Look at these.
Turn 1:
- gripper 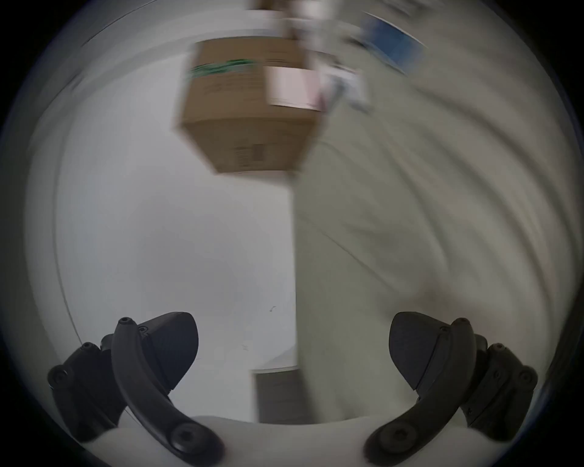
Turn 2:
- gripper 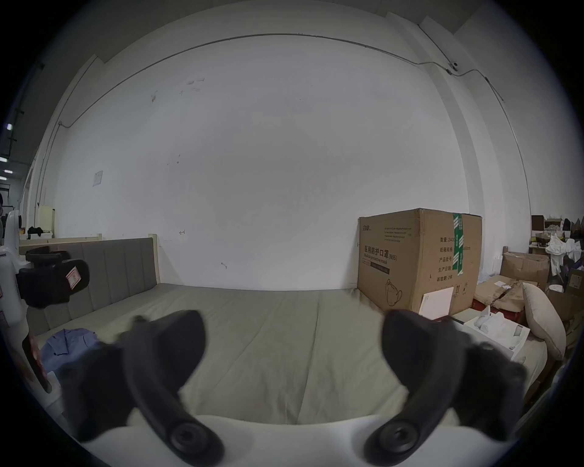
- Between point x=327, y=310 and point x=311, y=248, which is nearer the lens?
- Point x=327, y=310 is closer.
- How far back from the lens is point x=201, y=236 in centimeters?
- Looks like 110.2 cm.
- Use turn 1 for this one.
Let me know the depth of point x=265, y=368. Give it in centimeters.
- I'd estimate 113.2 cm.
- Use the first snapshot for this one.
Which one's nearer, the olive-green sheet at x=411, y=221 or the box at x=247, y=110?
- The closer one is the olive-green sheet.
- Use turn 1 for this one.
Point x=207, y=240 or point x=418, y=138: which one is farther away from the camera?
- That would be point x=207, y=240.
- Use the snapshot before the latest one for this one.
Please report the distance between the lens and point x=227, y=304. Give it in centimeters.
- 105.8 cm.
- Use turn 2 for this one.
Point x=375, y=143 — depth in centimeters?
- Roughly 113.1 cm from the viewpoint.
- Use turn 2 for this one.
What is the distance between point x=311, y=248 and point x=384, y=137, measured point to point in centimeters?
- 107.7 cm
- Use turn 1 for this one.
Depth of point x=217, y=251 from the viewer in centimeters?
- Its depth is about 103.1 cm.
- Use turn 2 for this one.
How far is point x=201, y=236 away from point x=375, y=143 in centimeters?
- About 147.9 cm, straight-line.
